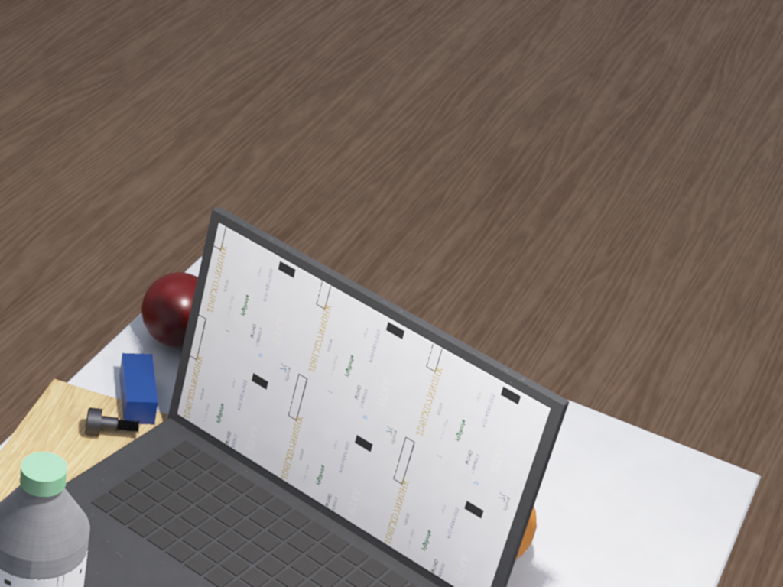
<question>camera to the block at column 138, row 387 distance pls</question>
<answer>1.50 meters</answer>
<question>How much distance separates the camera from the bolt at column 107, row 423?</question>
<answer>1.46 meters</answer>
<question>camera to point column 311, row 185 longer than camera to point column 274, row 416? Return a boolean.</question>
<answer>True</answer>
